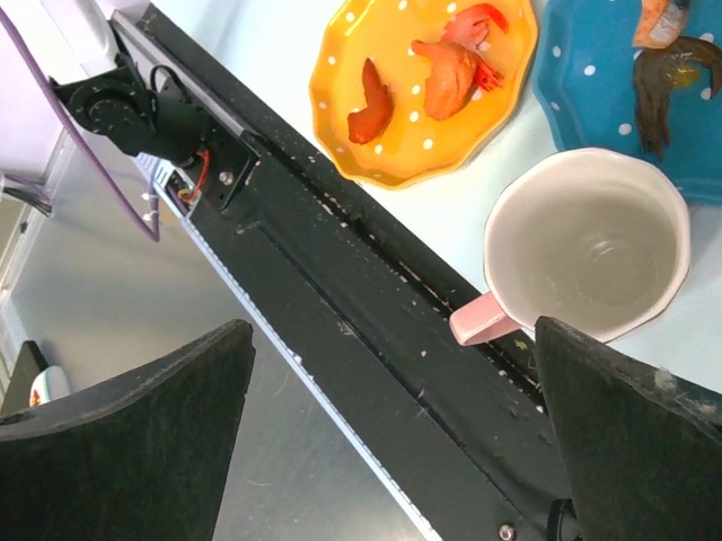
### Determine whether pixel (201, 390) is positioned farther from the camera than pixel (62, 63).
nope

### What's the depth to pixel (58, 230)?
It's about 73.6 cm away.

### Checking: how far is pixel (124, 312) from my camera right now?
Around 60.8 cm.

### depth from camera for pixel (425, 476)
It's roughly 34.3 cm from the lens.

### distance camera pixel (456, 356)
34.2 cm.

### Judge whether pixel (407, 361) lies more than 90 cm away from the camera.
nope

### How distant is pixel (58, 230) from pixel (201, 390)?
Roughly 74.9 cm.

